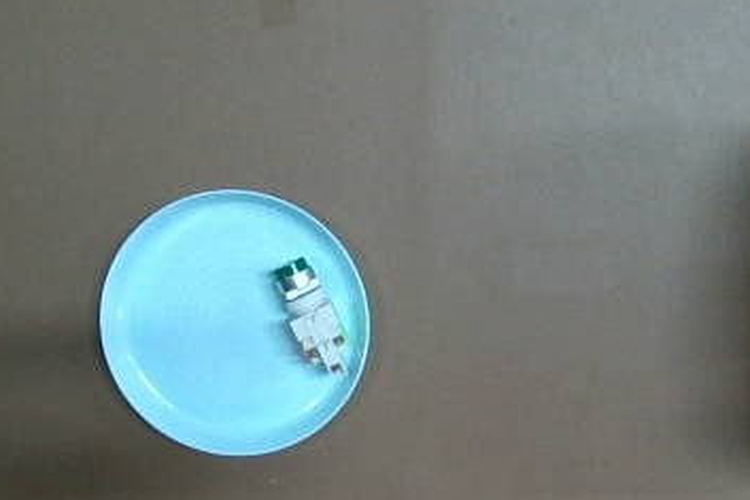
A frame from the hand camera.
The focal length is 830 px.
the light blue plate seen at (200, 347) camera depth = 57.8 centimetres
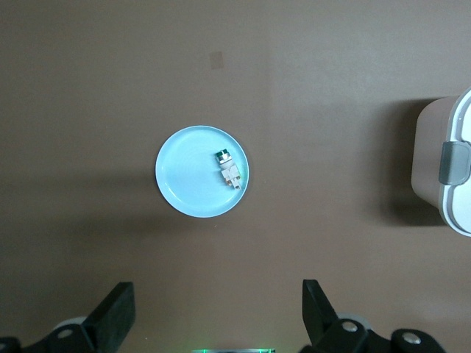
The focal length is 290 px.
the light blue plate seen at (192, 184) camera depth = 58.0 centimetres
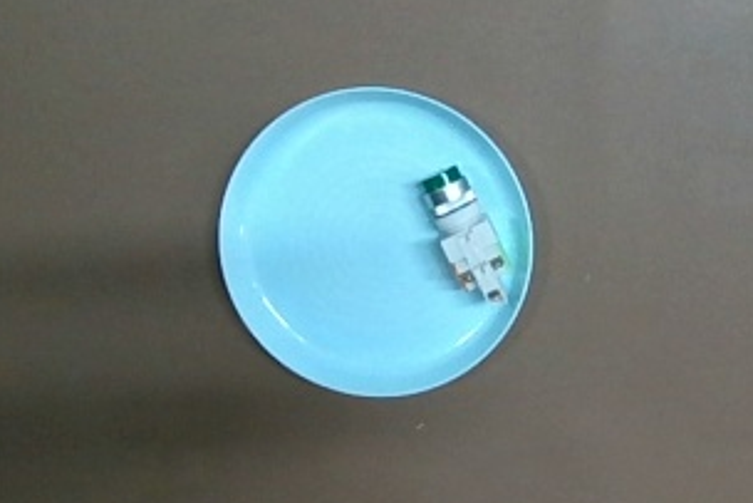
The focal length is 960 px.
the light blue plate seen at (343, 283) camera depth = 58.0 centimetres
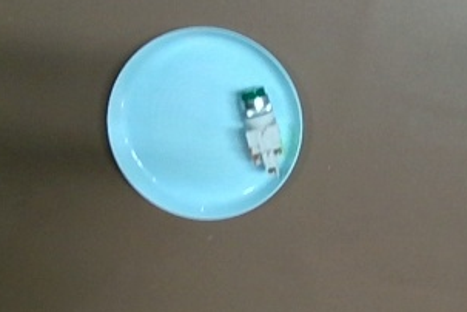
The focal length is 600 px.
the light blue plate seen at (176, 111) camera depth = 57.3 centimetres
